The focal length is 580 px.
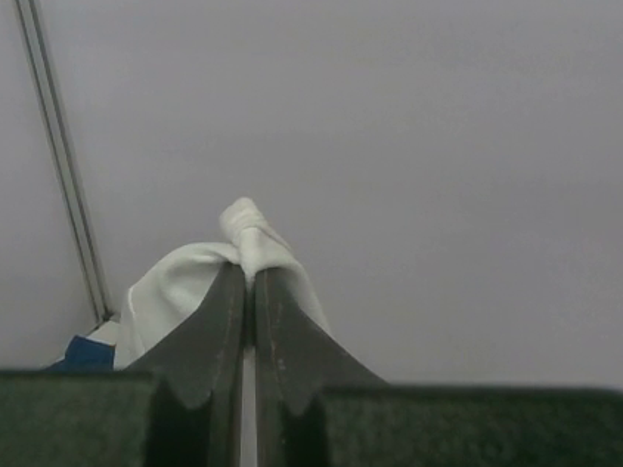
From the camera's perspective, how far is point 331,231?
0.768m

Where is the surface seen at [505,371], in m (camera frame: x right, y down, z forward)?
(0.235, 0.168, 0.733)

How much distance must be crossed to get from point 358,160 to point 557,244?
9.31 inches

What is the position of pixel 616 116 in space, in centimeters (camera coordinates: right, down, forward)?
(28.1, -10.9, 55.8)

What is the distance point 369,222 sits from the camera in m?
0.734

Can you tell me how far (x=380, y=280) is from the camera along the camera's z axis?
0.764m

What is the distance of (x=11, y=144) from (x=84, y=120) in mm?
122

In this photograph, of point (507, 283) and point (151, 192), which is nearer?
point (507, 283)

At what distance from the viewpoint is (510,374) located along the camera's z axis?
2.401 ft

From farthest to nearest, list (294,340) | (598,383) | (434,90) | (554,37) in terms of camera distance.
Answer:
(598,383), (434,90), (554,37), (294,340)

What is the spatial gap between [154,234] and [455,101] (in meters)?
0.547

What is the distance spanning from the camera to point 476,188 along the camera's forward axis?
65.1cm

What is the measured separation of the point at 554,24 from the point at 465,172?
17.1 centimetres

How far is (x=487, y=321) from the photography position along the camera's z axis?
2.342 feet

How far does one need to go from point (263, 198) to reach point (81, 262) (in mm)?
464

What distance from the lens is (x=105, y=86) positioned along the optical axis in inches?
33.58

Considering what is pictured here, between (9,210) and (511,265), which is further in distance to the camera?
(9,210)

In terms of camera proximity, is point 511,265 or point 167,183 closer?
point 511,265

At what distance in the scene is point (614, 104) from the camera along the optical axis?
554mm

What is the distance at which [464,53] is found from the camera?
595mm

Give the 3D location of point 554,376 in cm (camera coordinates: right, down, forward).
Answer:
(28.0, 16.5, 70.5)

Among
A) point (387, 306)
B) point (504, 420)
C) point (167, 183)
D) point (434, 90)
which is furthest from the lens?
point (167, 183)

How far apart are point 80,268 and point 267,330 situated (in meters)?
1.058
